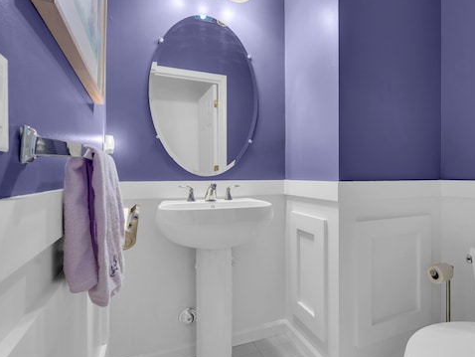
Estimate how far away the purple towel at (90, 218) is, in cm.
60.6
